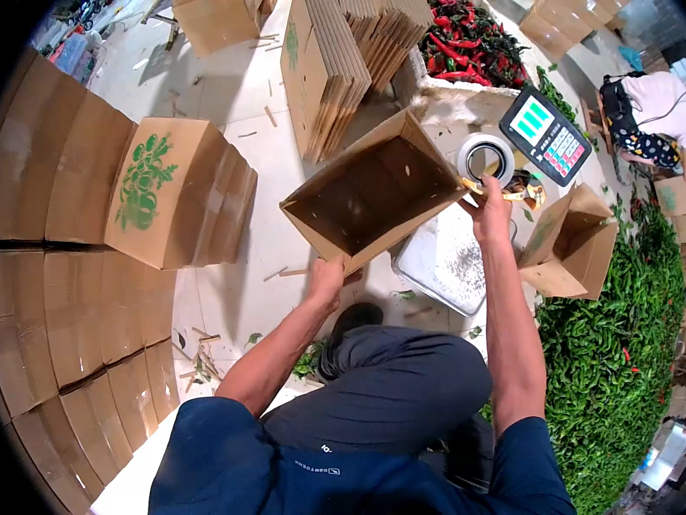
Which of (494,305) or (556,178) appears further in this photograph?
(556,178)

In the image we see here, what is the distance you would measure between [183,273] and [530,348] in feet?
3.06

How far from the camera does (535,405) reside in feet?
0.80

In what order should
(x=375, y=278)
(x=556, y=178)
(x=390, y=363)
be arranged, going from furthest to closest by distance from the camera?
(x=375, y=278)
(x=556, y=178)
(x=390, y=363)

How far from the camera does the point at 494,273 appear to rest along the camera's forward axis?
1.207ft

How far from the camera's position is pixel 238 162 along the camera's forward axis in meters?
0.59

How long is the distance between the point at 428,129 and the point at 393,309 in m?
0.58

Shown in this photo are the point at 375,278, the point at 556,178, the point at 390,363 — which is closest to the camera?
the point at 390,363

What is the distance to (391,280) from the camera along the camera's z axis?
768 millimetres

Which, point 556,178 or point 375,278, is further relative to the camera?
point 375,278

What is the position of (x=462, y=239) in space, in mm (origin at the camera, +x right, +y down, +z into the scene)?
(328, -51, 673)

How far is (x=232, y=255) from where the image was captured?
69.7 cm

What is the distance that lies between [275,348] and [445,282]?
481mm

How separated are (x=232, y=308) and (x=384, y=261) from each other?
496 millimetres

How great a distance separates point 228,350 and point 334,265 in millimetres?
547

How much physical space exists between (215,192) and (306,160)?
322 millimetres

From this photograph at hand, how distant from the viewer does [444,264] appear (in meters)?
0.67

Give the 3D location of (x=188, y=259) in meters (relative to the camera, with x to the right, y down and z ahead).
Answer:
(-0.317, 0.003, 0.473)

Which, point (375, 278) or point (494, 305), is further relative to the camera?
point (375, 278)

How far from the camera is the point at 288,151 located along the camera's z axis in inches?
29.87

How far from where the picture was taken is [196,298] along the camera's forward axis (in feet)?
2.50

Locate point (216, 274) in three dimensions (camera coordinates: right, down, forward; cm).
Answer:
(-39.9, 5.3, 76.0)

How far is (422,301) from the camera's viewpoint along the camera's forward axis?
0.77 meters
